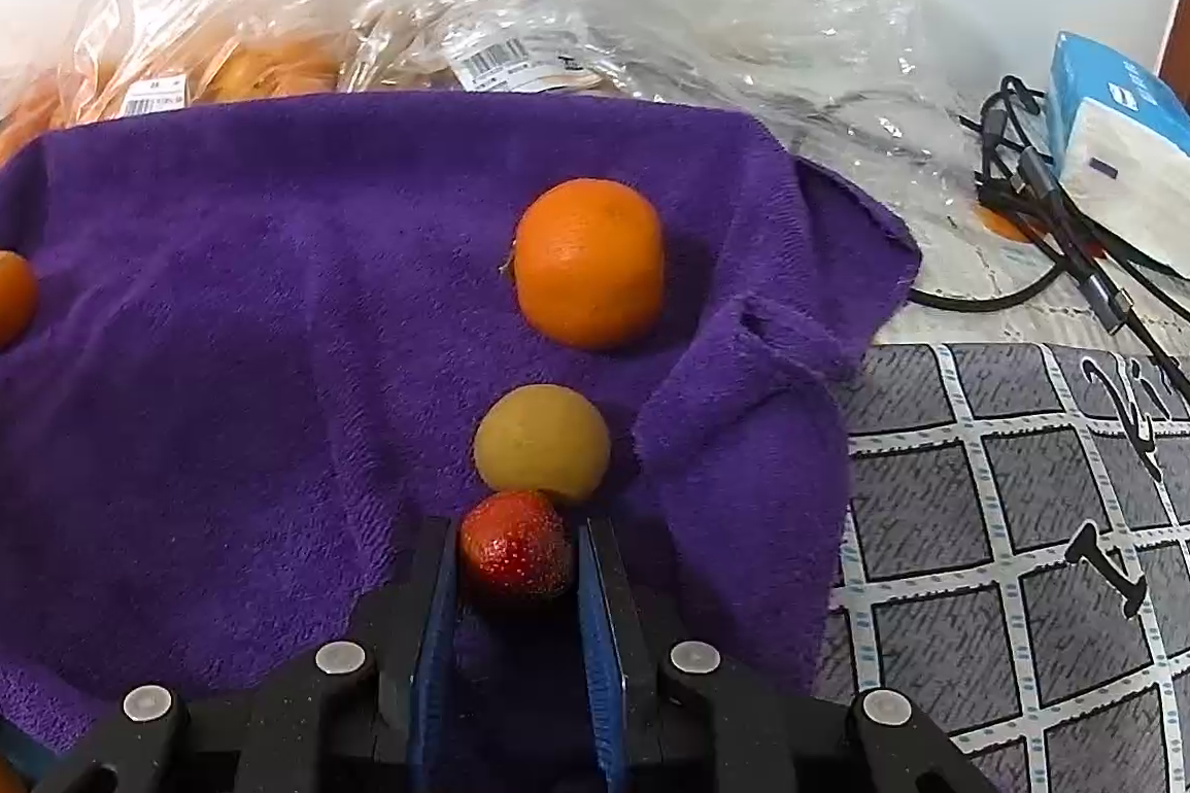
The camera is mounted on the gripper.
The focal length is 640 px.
> If a scanner read this picture from top to bottom, which of the orange at pixel (587, 252) or the red strawberry at pixel (513, 546) would get scanned first?
The orange
> With scissors working down from the picture's top, which of the orange at pixel (587, 252) or the red strawberry at pixel (513, 546) do they reach first?
The orange
